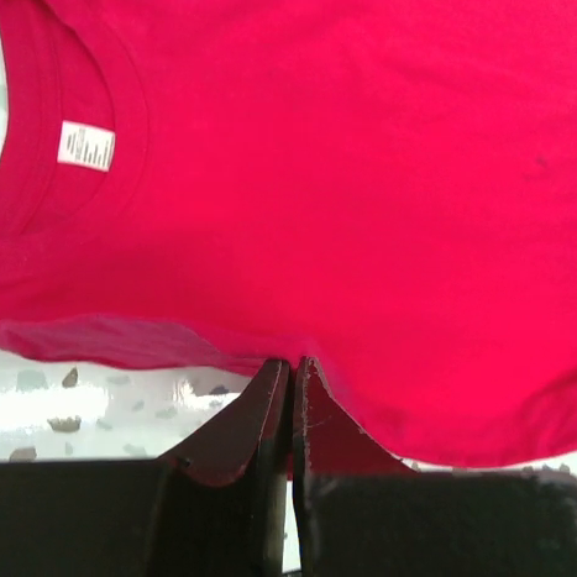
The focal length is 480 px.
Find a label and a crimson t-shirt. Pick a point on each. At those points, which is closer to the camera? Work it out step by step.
Label: pixel (85, 145), depth ≈ 29.5 cm
Crimson t-shirt: pixel (434, 188), depth ≈ 37.6 cm
Compare the depths: 29.5 < 37.6
Closer to the camera: label
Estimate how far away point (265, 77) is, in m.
0.329
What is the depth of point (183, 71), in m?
0.312
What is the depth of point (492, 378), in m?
0.398
